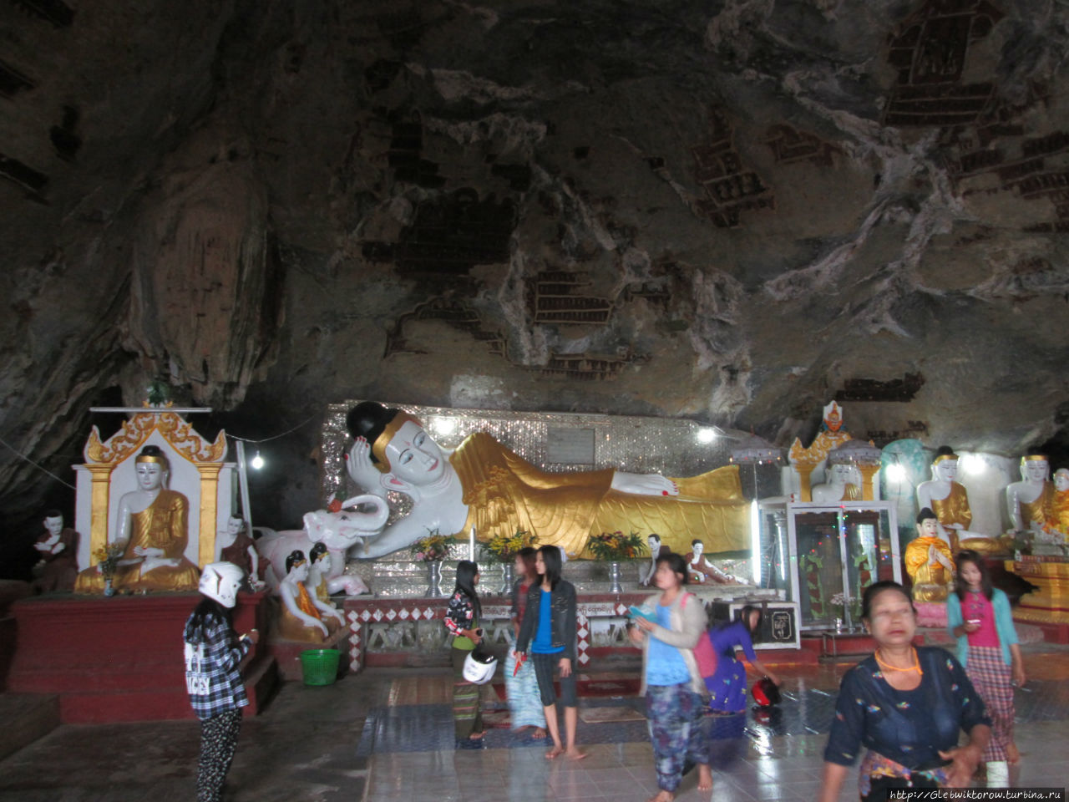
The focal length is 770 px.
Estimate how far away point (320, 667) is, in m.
6.383
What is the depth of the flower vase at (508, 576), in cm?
771.5
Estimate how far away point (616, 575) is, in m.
7.955
